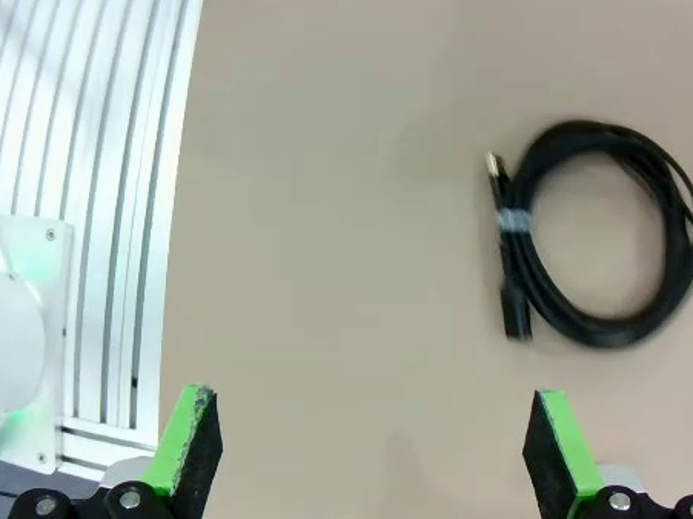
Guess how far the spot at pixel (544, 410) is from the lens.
5 in
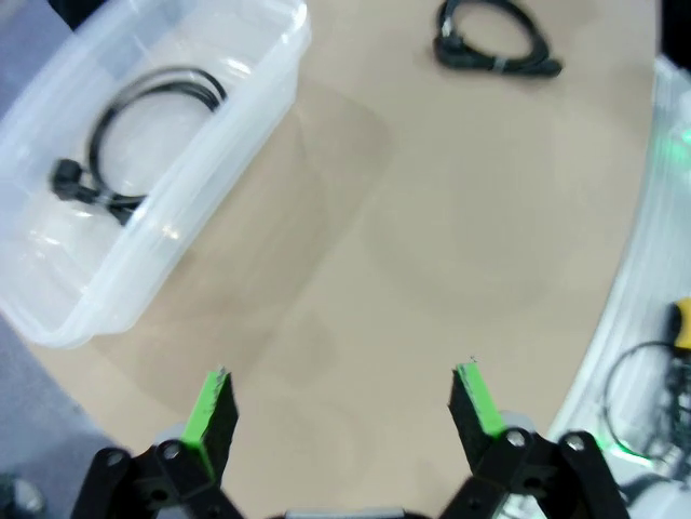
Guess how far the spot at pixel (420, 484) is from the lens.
12 in
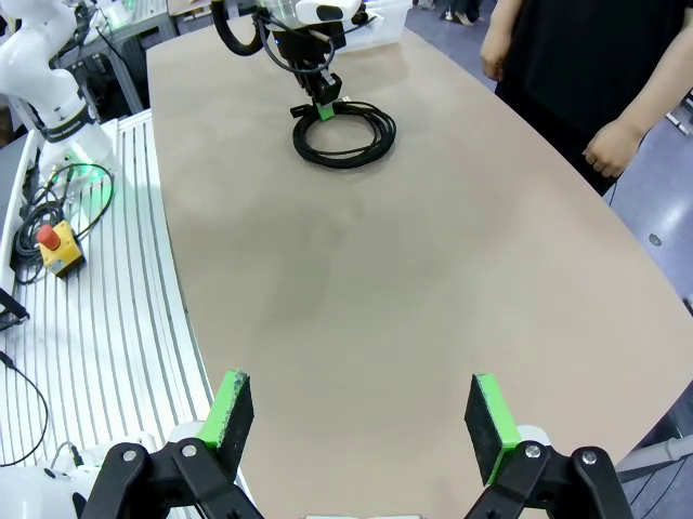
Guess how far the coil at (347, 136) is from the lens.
23 in
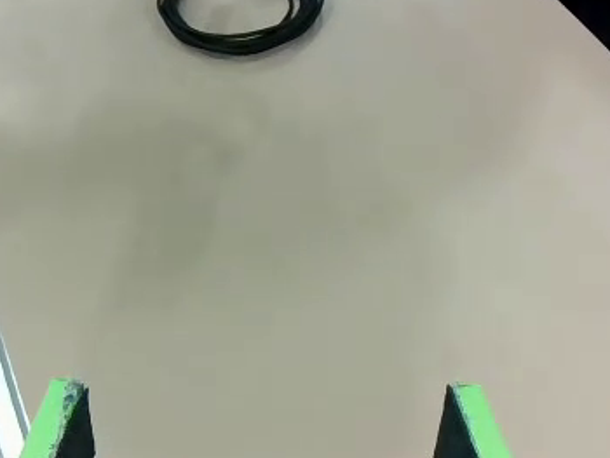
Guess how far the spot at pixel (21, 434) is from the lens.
20 in
